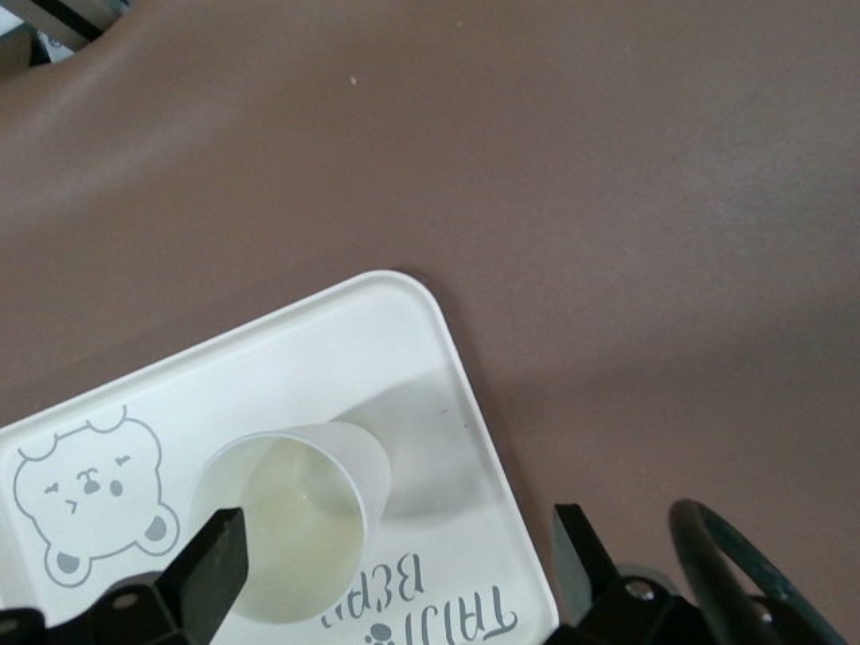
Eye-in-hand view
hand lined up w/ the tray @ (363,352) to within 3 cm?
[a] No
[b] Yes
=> [a]
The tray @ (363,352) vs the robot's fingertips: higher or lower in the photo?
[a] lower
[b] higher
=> [b]
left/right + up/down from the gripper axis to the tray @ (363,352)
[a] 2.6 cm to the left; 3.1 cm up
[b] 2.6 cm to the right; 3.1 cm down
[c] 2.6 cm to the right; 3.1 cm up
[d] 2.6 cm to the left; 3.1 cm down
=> [a]
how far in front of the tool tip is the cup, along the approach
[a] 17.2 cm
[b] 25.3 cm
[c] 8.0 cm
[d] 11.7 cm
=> [d]
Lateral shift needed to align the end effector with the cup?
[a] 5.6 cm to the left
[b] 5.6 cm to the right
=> [a]
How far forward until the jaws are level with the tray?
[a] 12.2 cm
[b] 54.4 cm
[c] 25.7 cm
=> [a]
